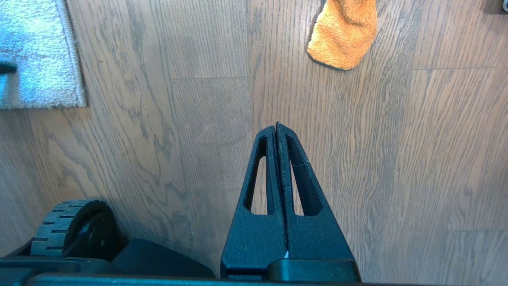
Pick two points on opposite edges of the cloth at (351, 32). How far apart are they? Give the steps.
True size ~ 8.3 cm
Edges: (316, 21), (373, 39)
Apparent size = sqrt((373 - 316)**2 + (39 - 21)**2) = 60 px
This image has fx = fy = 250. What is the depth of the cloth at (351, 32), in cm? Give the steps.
Depth = focal length * true size / apparent size = 250 * 8.3 / 60 = 34.6 cm
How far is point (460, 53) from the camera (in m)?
0.385
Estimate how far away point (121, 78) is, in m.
0.408
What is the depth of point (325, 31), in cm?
35.8
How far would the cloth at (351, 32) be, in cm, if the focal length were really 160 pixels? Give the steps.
Depth = focal length * true size / apparent size = 160 * 8.3 / 60 = 22.1 cm
